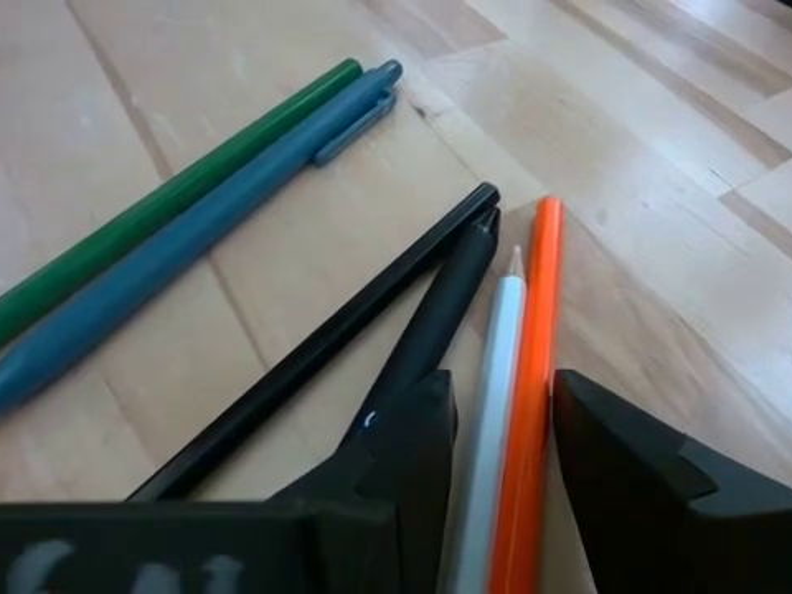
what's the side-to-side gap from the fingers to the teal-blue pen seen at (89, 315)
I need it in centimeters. left: 6.9 centimeters
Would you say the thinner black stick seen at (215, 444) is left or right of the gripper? left
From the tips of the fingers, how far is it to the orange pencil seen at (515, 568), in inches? about 1.4 inches
